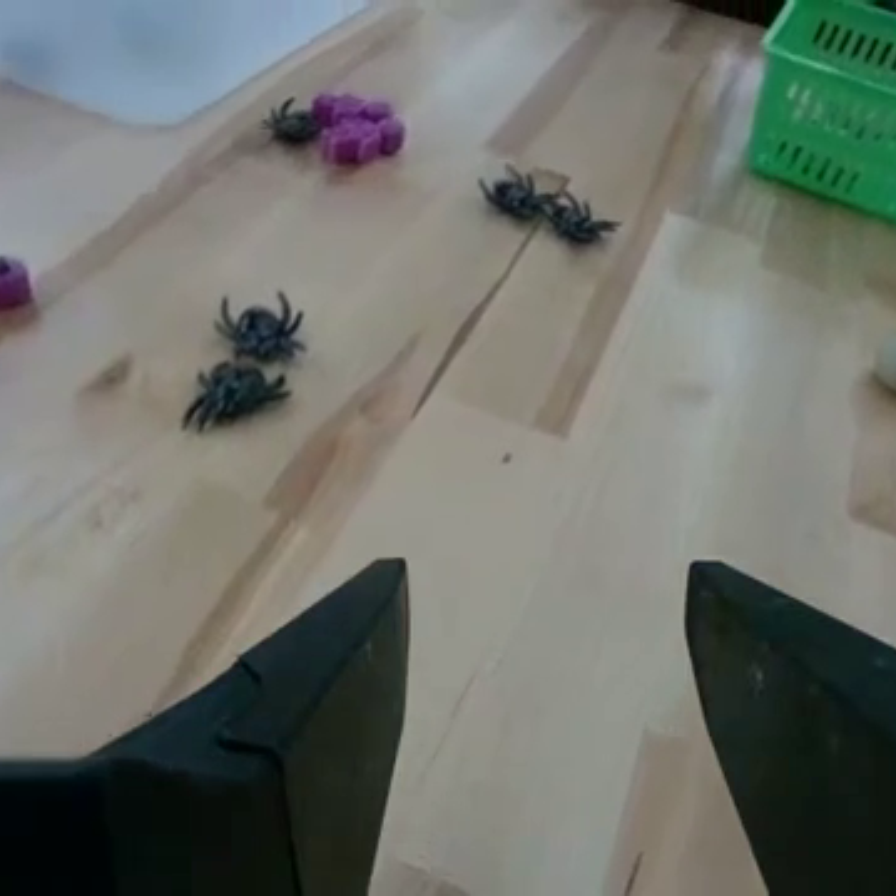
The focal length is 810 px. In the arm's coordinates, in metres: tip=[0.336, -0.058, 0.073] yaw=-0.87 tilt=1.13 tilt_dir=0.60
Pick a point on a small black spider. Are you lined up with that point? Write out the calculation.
Small black spider: at (257, 332)
Going straight down, the gripper lands at: (451, 811)
Offset right in the image ~ -0.064 m
Offset up in the image ~ 0.139 m
Image right, in the arm's axes = (cos(yaw), sin(yaw)) = (cos(-0.87), sin(-0.87)) = (0.645, -0.764)
Image up, in the arm's axes = (-sin(yaw), cos(yaw)) = (0.764, 0.645)
Move = offset right * image right + offset up * image up = -0.064 * (0.645, -0.764) + 0.139 * (0.764, 0.645) = (0.065, 0.139) m
Target = tip + move = (0.336, -0.058) + (0.065, 0.139) = (0.401, 0.081) m
Length of the move = sqrt(0.065**2 + 0.139**2) = 0.153 m
Lined up (within 0.02 m)? 0.153 >= 0.02, so no
